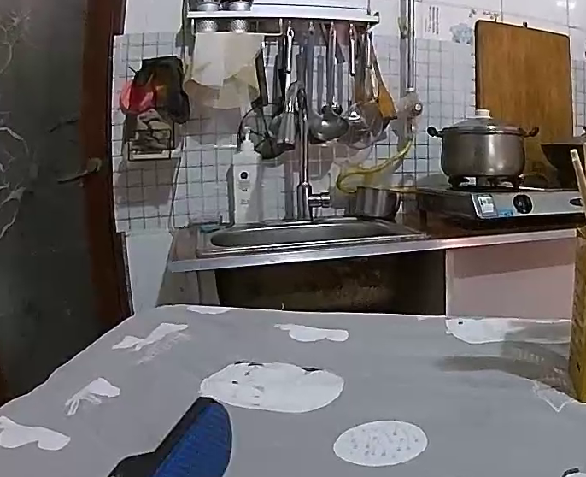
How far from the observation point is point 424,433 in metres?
0.334

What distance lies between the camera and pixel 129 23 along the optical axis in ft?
4.946

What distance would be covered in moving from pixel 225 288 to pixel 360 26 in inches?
36.97

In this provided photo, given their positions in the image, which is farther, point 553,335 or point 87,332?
point 87,332

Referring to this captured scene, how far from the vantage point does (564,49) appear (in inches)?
69.78

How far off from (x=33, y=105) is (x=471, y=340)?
152.0 cm

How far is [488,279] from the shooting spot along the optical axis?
1.233 m

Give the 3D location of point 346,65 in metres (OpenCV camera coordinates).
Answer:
(0.149, -0.544, 1.605)

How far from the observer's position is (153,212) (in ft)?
5.250

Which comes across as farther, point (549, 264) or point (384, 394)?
point (549, 264)

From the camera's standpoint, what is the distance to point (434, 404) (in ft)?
1.234

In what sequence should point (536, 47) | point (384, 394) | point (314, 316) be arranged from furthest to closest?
point (536, 47) > point (314, 316) > point (384, 394)

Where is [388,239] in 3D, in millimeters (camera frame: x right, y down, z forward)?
(208, 2, 1146)

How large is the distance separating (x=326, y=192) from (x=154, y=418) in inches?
50.29

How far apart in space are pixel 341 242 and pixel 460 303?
341mm

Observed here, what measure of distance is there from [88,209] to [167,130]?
0.385 metres

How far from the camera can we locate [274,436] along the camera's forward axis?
349 mm

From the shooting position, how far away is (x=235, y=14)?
1.465 m

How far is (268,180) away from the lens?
5.365ft

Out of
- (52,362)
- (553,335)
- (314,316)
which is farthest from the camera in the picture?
(52,362)

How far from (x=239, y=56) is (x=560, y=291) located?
1114 millimetres

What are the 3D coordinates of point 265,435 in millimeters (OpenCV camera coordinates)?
(-24, 135, 351)
